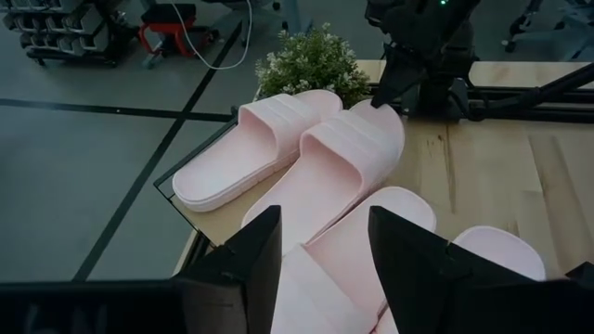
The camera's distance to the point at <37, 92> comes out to 2.47 meters.
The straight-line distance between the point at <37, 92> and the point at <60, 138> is 0.77 meters.
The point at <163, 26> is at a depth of 2.25 meters.
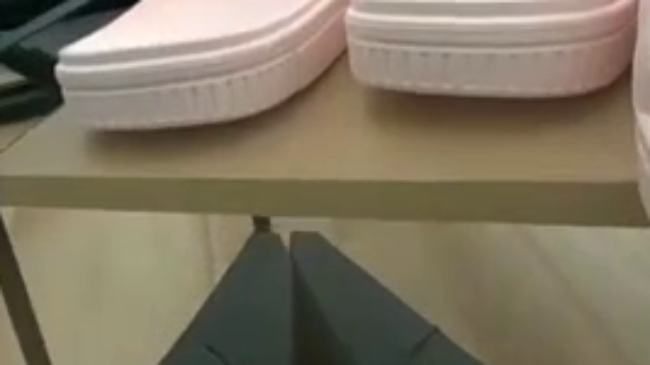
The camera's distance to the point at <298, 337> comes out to 0.08 meters.
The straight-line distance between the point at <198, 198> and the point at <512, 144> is 0.08 meters.
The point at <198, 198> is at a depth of 0.22 meters.
